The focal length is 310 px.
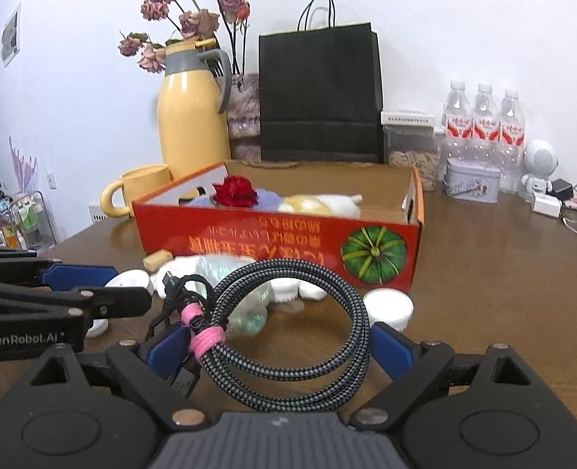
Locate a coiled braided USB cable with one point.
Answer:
(294, 338)

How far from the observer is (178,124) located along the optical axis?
537 millimetres

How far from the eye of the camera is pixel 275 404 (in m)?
0.109

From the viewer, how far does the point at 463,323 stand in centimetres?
23.0

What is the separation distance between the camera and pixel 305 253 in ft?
0.966

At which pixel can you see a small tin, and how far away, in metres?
(473, 178), 0.499 metres

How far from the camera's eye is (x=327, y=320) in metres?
0.252

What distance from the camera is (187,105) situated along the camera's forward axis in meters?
0.526

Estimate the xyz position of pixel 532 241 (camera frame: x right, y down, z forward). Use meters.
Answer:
(0.355, 0.004, 0.354)

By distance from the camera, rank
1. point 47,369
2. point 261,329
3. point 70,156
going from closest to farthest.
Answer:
point 47,369, point 261,329, point 70,156

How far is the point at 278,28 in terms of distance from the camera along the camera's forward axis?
2.115 feet

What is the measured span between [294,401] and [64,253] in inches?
18.48

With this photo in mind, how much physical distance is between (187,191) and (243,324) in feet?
0.933

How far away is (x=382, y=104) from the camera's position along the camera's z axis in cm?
62.5

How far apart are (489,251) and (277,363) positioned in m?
0.301

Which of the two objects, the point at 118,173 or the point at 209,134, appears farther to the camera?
the point at 118,173

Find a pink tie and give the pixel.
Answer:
(203, 334)

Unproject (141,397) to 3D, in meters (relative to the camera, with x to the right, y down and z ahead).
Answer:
(-0.033, 0.037, 0.058)

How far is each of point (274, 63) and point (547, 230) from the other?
61.1 cm

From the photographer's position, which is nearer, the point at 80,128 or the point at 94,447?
the point at 94,447
